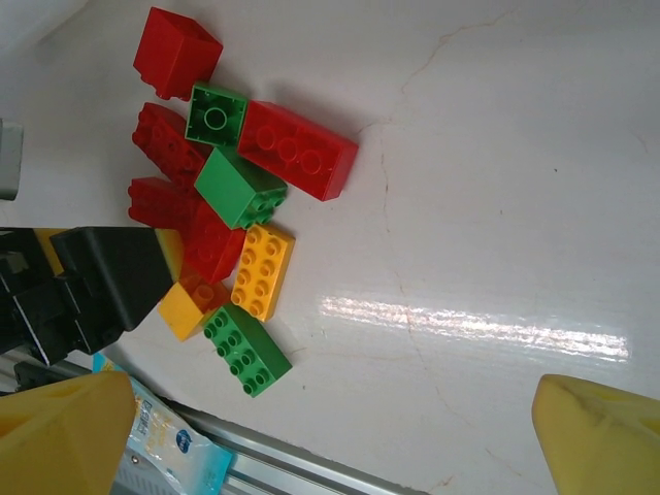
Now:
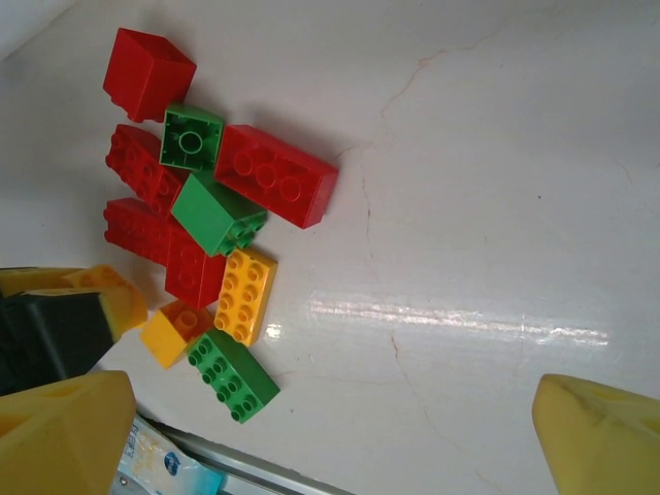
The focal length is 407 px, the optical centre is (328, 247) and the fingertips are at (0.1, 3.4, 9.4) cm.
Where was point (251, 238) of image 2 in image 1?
[270, 214]
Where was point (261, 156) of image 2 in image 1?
[283, 130]
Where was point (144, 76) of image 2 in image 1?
[174, 54]
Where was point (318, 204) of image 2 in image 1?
[337, 178]
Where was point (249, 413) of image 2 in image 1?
[261, 386]
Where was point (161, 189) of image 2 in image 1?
[185, 164]
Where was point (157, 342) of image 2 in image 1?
[174, 315]
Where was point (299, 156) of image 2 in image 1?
[320, 131]
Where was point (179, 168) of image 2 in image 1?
[204, 143]
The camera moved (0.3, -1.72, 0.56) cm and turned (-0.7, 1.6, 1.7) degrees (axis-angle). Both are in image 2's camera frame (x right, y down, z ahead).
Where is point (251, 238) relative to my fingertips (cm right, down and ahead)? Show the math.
In image 1: (270, 214)
Lens distortion: small
With the camera's turn undone = (270, 214) rotated by (0.7, -1.6, -1.7) degrees = (257, 211)
Disparity in y = 211 - 238 = -27 px
Pixels from centre = 211 - 247 = -36 px
Depth = (focal length · move down - pixels from centre · move ahead) / disparity = (407 · (-1.72) - (-36) · 0.56) / (-27) = (-700.04 - (-20.16)) / (-27) = -679.88 / (-27) = 25.2 cm
Right of the camera = (x - centre x) · depth / focal length = (251 - 328) · 25.2 / 407 = -4.8 cm
Down from the camera = (y - centre y) · depth / focal length = (238 - 247) · 25.2 / 407 = -0.6 cm
From the fingertips = (right, down, depth) - fingertips = (-4.8, -0.6, 25.2) - (0.1, 3.4, 9.4) = (-4.9, -4.0, 15.8) cm
Between the fingers? no
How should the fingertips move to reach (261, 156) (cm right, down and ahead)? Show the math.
In image 1: (283, 130)
Lens distortion: small
With the camera's turn undone = (283, 130) rotated by (0.7, -1.6, -1.7) degrees = (268, 126)
Disparity in y = 126 - 156 = -30 px
Pixels from centre = 126 - 247 = -121 px
Depth = (focal length · move down - pixels from centre · move ahead) / disparity = (407 · (-1.72) - (-121) · 0.56) / (-30) = (-700.04 - (-67.76)) / (-30) = -632.28 / (-30) = 21.1 cm
Right of the camera = (x - centre x) · depth / focal length = (261 - 328) · 21.1 / 407 = -3.5 cm
Down from the camera = (y - centre y) · depth / focal length = (156 - 247) · 21.1 / 407 = -4.7 cm
From the fingertips = (right, down, depth) - fingertips = (-3.5, -4.7, 21.1) - (0.1, 3.4, 9.4) = (-3.6, -8.1, 11.7) cm
Between the fingers? no
